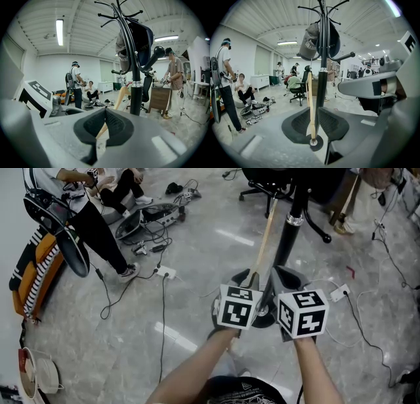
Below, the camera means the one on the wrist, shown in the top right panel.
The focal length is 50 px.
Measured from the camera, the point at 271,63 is 3.0 meters away.
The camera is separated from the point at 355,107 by 1.3 meters.
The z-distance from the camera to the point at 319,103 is 0.3 meters.
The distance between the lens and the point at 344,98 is 1.9 meters.
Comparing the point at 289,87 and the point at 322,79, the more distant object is the point at 289,87.
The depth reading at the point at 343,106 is 1.4 meters.
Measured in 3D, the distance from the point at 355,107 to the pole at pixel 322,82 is 1.9 meters.
